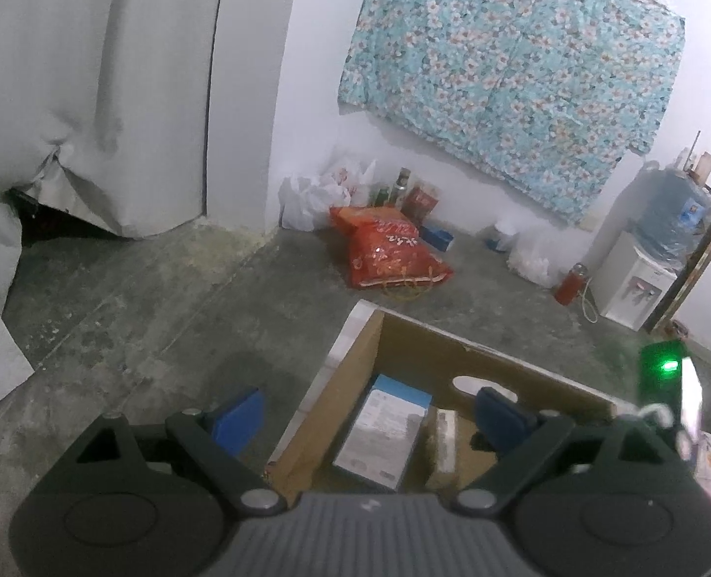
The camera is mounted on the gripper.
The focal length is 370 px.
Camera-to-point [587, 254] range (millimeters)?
about 1539 mm
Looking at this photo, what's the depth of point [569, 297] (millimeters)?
about 1405 mm
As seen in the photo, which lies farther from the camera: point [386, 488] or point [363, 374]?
point [363, 374]
